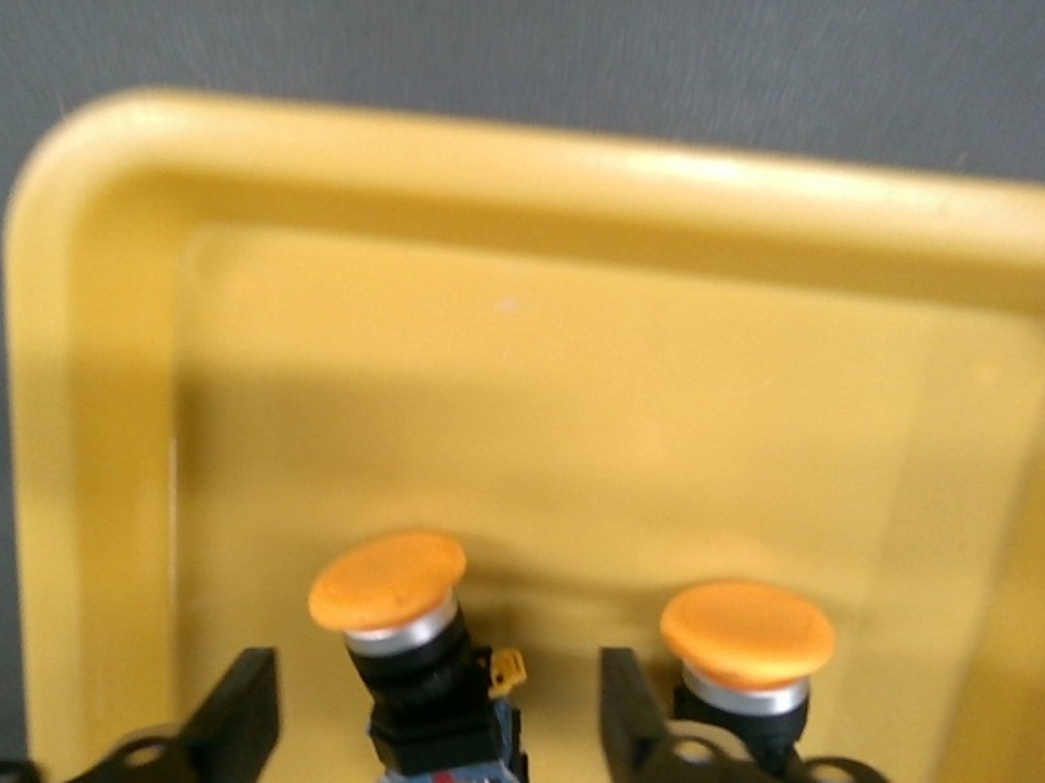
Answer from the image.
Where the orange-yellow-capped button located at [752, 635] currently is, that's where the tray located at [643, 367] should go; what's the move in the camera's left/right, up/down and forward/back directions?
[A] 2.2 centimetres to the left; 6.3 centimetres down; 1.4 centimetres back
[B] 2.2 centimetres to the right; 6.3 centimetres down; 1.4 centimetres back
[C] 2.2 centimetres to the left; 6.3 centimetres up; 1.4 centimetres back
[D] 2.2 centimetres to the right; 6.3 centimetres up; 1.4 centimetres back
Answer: B
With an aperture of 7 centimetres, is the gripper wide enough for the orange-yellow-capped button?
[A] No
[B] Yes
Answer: B
